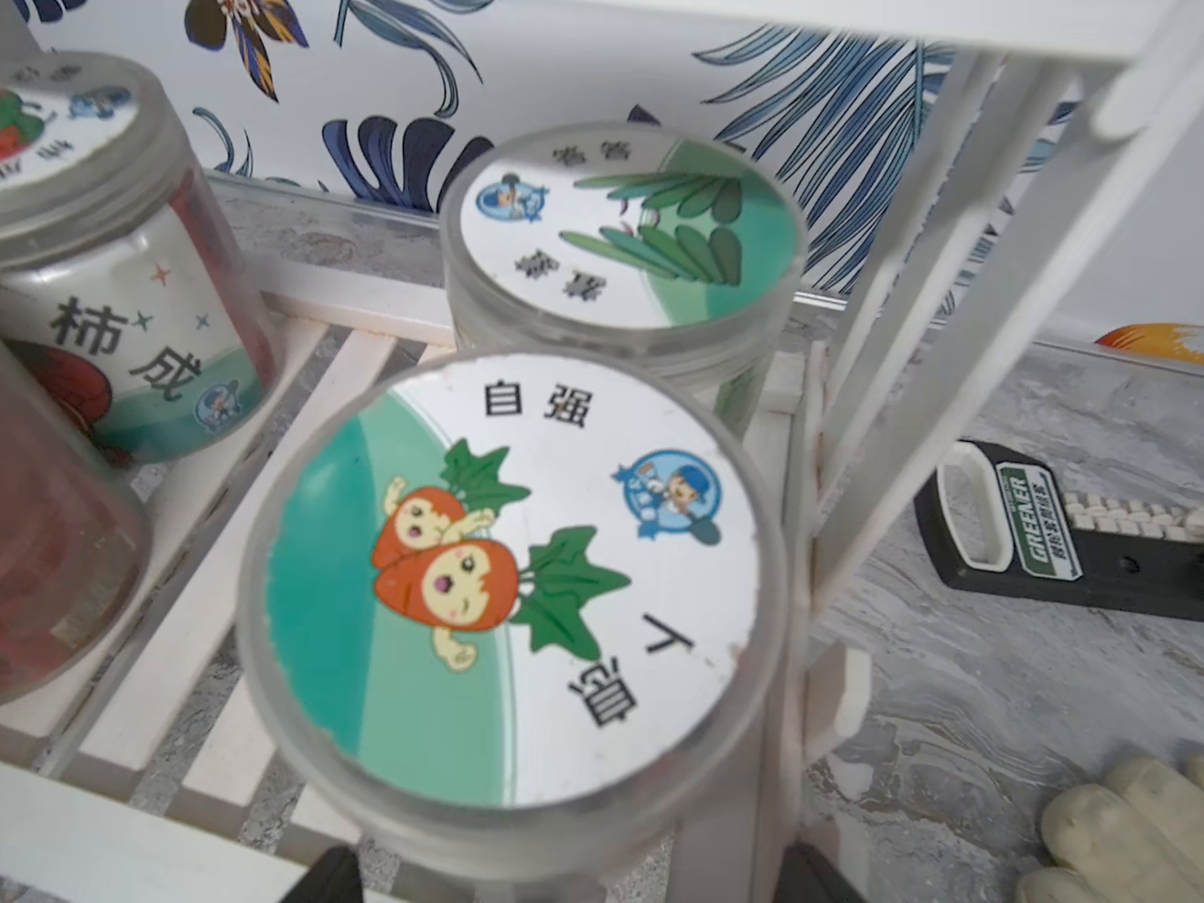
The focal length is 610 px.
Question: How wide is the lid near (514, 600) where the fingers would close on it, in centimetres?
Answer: I'd estimate 8.6 centimetres.

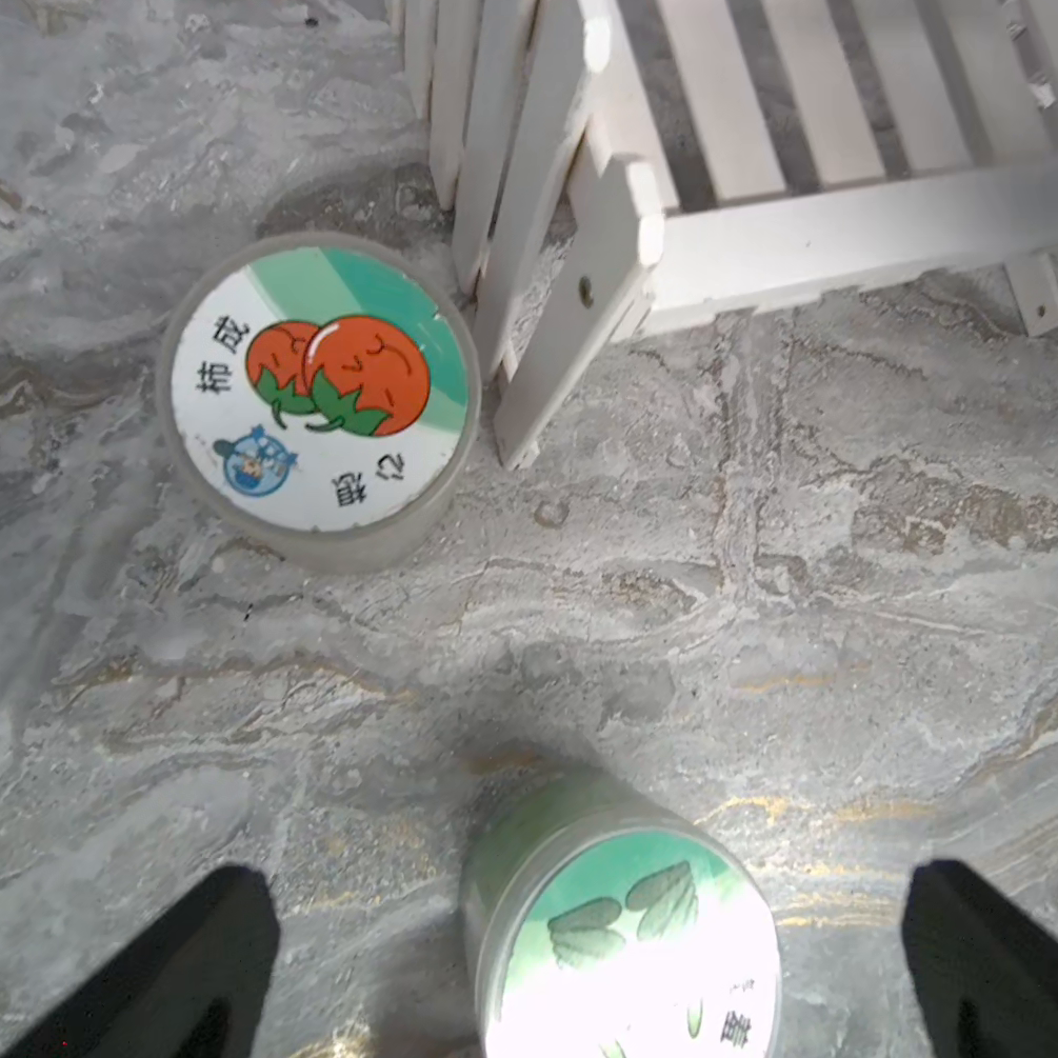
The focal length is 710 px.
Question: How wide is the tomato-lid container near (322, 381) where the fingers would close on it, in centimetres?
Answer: I'd estimate 8.2 centimetres.

